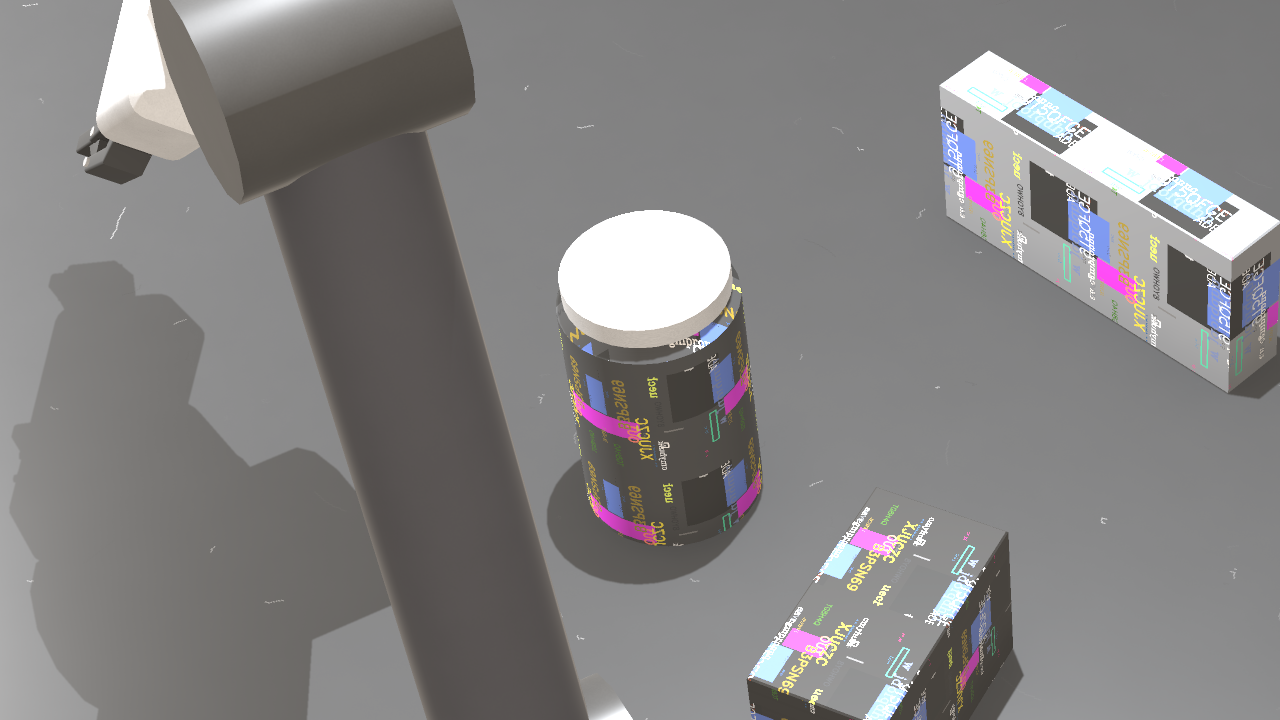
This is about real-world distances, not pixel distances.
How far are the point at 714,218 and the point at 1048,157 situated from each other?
202 mm

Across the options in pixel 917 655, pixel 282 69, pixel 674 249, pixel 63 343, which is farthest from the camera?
pixel 63 343

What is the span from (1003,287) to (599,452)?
0.256 metres

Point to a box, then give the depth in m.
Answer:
(1112, 220), 1.630 m

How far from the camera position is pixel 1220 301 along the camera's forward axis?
1.598 metres

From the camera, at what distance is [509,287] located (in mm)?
1742

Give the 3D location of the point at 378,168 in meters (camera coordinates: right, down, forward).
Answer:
(-0.090, -0.066, 1.161)

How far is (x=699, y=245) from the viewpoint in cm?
153.2

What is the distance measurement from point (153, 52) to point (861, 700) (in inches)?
16.39

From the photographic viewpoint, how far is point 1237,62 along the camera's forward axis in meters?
1.806

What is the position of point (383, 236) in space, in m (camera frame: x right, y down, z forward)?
(-0.089, -0.043, 1.174)

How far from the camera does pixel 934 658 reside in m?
1.444

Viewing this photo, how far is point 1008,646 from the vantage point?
1.531m

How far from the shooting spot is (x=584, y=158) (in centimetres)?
180.7

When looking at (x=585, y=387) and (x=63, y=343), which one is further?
(x=63, y=343)

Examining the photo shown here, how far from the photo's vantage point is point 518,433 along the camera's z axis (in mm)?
1668

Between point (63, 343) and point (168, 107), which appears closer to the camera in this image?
point (168, 107)

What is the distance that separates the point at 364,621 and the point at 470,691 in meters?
0.319
